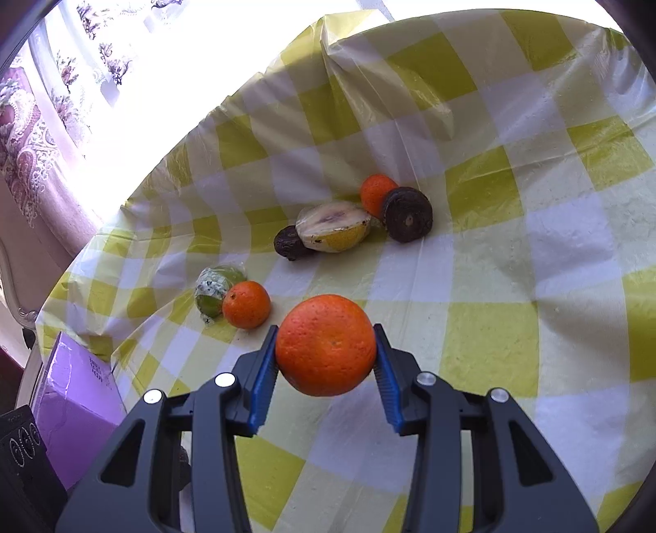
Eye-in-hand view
If the image is covered over from the top downward, is the wrapped cut yellow fruit near (334, 226) hidden before the large orange near (326, 345)?
A) no
B) yes
B

If you slide a sheet of paper up over the printed photo from its bottom edge, which of the wrapped cut yellow fruit near (334, 226) or the large orange near (326, 345) gets hidden first?
A) the large orange
B) the wrapped cut yellow fruit
A

